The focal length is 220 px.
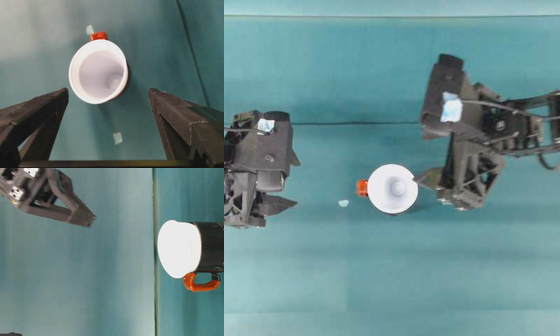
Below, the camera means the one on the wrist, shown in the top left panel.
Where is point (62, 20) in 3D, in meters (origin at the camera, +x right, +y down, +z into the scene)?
(-0.093, -0.128, 0.375)

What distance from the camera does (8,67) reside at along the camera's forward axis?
0.376 metres

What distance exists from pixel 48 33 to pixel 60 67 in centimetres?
6.4

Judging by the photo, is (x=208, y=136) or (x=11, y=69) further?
(x=11, y=69)

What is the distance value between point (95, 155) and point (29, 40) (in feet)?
0.743

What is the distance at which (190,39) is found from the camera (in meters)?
0.360

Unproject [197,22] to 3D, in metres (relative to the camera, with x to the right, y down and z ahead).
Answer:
(0.134, -0.120, 0.362)

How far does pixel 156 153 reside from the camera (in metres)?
0.352

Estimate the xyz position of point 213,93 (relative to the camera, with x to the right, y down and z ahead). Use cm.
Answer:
(15.8, -0.1, 35.3)

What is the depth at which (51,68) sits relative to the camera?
37.1 cm

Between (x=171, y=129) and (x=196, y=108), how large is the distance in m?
0.023

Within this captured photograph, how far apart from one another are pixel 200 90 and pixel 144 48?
0.115 meters

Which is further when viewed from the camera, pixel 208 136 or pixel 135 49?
pixel 135 49

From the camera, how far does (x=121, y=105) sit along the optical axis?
36.0 centimetres

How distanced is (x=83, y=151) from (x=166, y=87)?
171 millimetres

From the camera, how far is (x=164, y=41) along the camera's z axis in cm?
36.3

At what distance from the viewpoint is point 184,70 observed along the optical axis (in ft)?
1.174

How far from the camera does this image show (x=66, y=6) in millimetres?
377

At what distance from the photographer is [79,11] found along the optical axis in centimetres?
37.5

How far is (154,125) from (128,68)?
0.103 m
